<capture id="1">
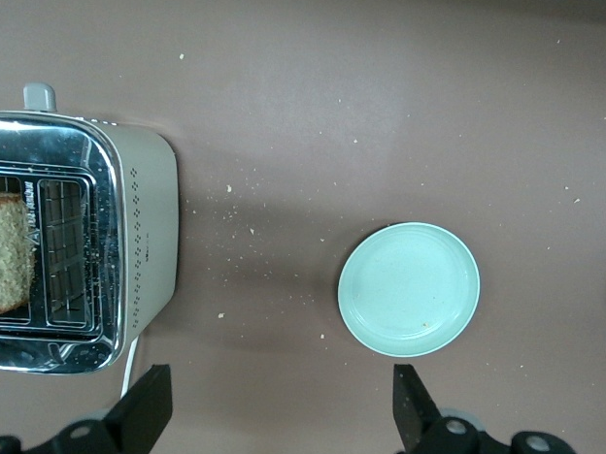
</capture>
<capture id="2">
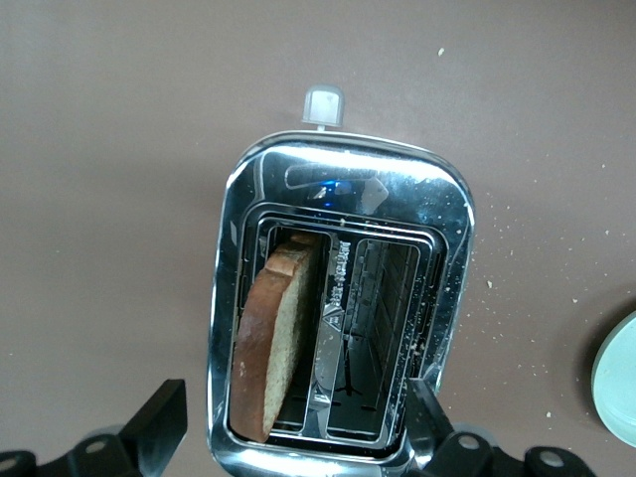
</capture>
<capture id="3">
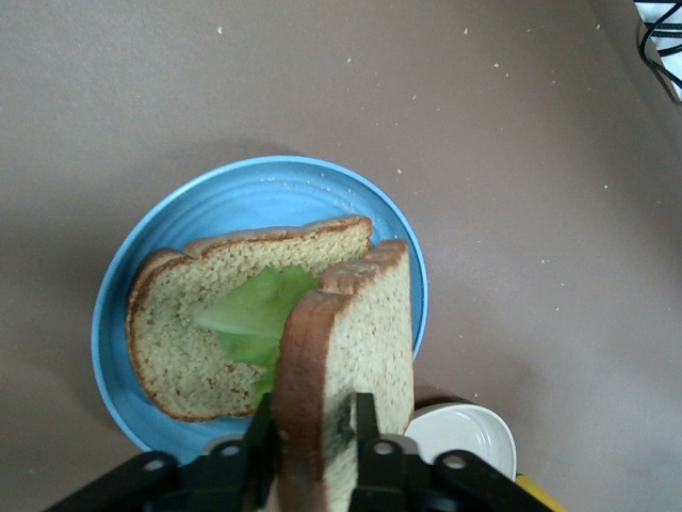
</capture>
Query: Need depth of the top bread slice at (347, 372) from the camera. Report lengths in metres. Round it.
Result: 0.14 metres.
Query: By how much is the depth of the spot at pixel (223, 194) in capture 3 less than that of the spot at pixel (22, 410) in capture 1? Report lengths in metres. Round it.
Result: 0.36 metres.
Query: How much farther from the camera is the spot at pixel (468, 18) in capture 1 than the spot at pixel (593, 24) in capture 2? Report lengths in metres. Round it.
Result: 0.12 metres.
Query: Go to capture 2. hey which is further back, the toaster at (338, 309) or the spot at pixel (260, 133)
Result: The spot at pixel (260, 133).
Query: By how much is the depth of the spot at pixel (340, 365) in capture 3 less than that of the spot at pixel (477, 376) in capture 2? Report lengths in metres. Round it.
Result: 0.31 metres.
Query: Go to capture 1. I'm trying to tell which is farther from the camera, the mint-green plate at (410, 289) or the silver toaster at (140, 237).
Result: The mint-green plate.
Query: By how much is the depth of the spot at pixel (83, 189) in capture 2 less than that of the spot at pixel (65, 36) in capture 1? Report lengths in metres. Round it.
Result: 0.07 metres.
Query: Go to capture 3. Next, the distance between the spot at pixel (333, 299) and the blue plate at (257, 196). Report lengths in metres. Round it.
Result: 0.11 metres.
